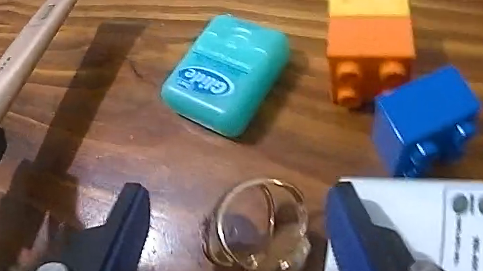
If the blue brick located at (426, 119) started tipping sideways toward the tube, which side of the blue brick located at (426, 119), left or right as the camera sees it, would need a brace?
A) left
B) right
A) left
Under the rule 'ignore the blue brick located at (426, 119) unless it is the farther of it and the tube from the lens', is the blue brick located at (426, 119) ignored?
A) yes
B) no
A) yes
If you covered the right half of this photo with your hand, would most of the tube still be visible?
A) yes
B) no
A) yes
